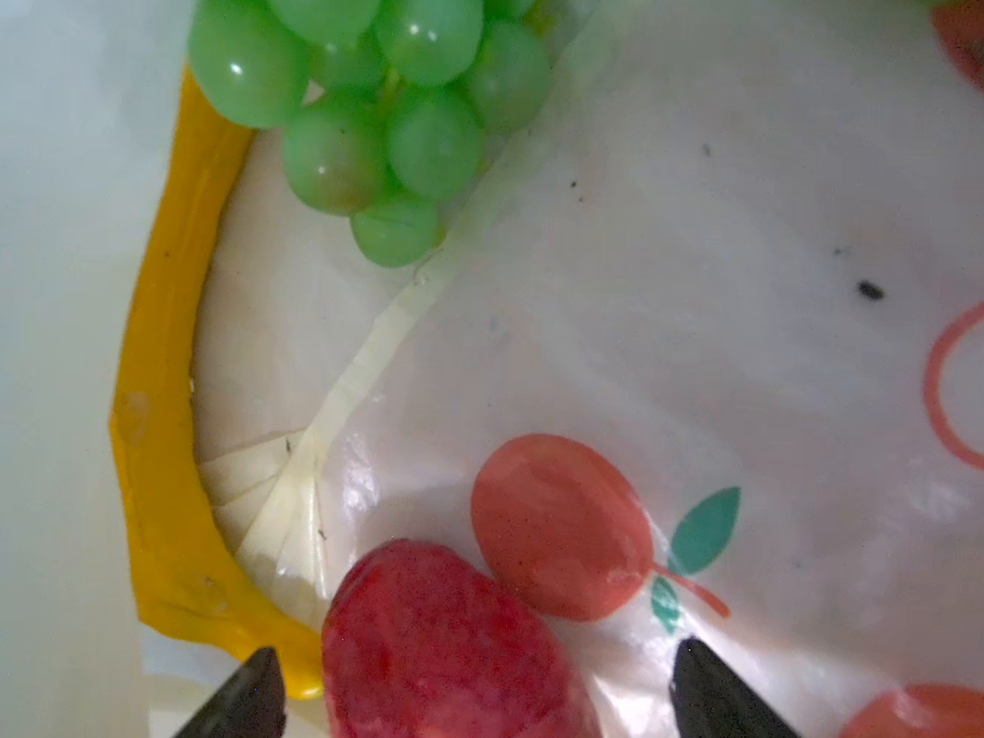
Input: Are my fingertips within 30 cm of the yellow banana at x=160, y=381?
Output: Yep
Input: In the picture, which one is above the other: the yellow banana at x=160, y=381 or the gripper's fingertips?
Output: The yellow banana at x=160, y=381
